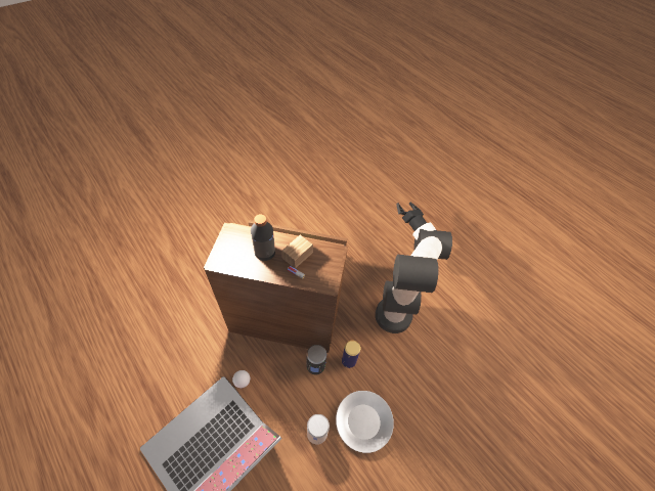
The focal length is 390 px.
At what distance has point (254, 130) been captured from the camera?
2.087 meters

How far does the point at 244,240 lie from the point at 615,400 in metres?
1.380

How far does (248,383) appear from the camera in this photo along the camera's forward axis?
4.256 ft

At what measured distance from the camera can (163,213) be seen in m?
1.733

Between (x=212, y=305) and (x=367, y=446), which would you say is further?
(x=212, y=305)

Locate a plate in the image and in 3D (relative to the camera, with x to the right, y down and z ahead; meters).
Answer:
(364, 421), at (0.122, 0.576, 1.272)

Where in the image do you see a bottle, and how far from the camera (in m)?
(263, 238), 1.015 m

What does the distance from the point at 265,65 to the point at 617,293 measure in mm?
2229

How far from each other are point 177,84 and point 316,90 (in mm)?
817

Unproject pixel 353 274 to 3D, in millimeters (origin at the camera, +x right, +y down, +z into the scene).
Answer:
(107, 120, 1598)

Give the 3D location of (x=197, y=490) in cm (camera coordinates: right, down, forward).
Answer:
(-37.4, 70.3, 111.9)

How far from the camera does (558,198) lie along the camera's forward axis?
75.03 inches

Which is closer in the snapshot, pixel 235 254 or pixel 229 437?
pixel 235 254

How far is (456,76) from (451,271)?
1499 mm

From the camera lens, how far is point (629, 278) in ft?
5.430

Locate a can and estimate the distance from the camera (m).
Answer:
[350, 354], 1.269 m

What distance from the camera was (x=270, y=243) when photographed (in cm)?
105.0

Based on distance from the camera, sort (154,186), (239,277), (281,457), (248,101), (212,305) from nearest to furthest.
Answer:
1. (239,277)
2. (281,457)
3. (212,305)
4. (154,186)
5. (248,101)

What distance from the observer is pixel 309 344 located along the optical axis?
1.367 m

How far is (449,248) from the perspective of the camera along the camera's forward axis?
1411 mm
